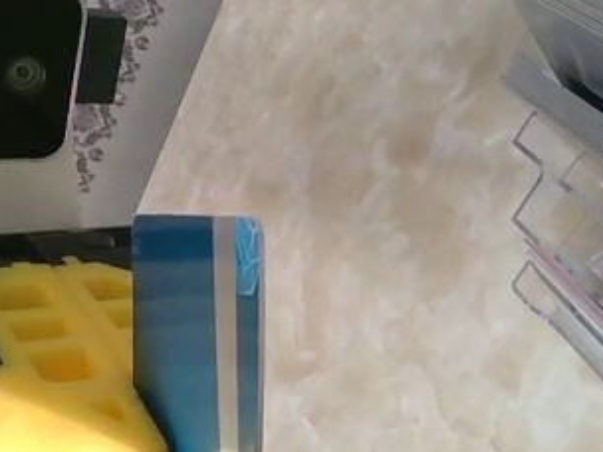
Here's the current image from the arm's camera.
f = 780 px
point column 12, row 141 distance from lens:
17.4 cm
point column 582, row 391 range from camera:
30.6 cm
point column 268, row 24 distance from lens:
63.2 cm
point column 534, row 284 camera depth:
34.0 cm
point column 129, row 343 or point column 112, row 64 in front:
Point column 129, row 343
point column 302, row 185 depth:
51.6 cm
